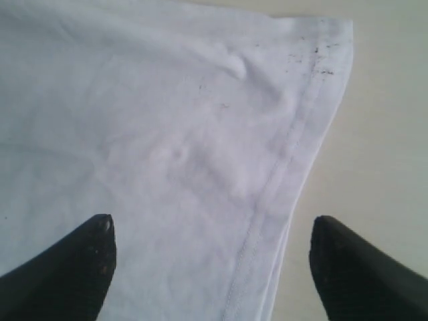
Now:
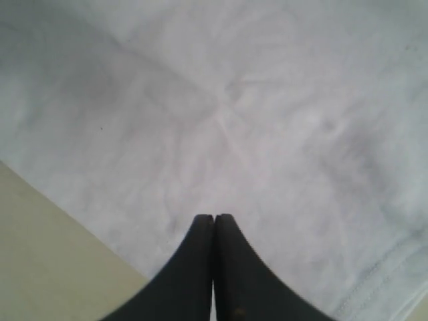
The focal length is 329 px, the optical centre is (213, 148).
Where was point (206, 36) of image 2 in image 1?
[69, 117]
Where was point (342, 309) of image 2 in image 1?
[232, 289]
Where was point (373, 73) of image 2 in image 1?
[190, 109]
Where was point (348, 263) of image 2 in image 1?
[225, 250]
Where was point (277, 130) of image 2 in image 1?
[143, 169]
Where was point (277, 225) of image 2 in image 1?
[167, 241]
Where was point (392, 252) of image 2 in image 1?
[249, 229]
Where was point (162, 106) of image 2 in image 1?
[51, 180]
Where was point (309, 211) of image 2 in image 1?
[186, 221]
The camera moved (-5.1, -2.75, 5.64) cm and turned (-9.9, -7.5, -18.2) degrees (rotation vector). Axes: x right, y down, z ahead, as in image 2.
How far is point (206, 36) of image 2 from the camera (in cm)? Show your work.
Same point in image 1: (69, 117)
Lens distortion: small
With the camera's turn undone = (69, 117) rotated by (9.9, 7.5, 18.2) degrees = (138, 24)
Shift in x = 138 − 206 = -68 px
Pixels from centre = 138 − 213 = -75 px
Depth = (focal length × move right − pixels from centre × move ahead) ÷ shift = (329 × (-5.1) − (-75) × 5.64) ÷ (-68) = (-1677.9 − (-423)) ÷ (-68) = -1254.9 ÷ (-68) = 18.5 cm
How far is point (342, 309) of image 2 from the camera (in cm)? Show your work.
Same point in image 1: (232, 289)
Lens distortion: small
With the camera's turn undone = (232, 289) rotated by (9.9, 7.5, 18.2) degrees = (238, 233)
Shift in x = 238 − 342 = -104 px
Pixels from centre = 238 − 213 = 25 px
Depth = (focal length × move right − pixels from centre × move ahead) ÷ shift = (329 × (-5.1) − 25 × 5.64) ÷ (-104) = (-1677.9 − 141) ÷ (-104) = -1818.9 ÷ (-104) = 17.5 cm
